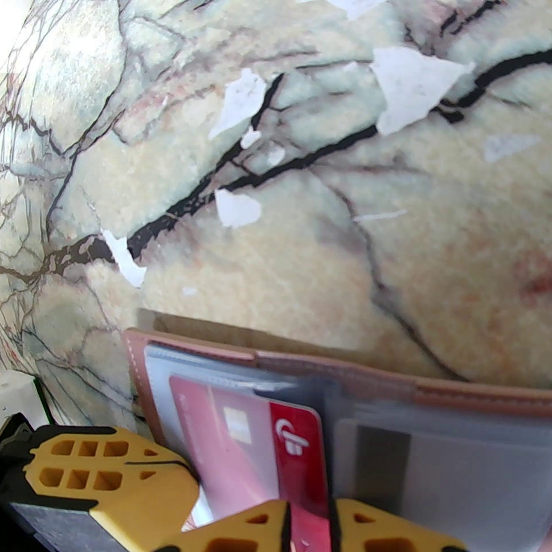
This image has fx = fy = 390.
the red credit card at <241, 438> horizontal offset from tool tip ... Left by 0.02 meters.
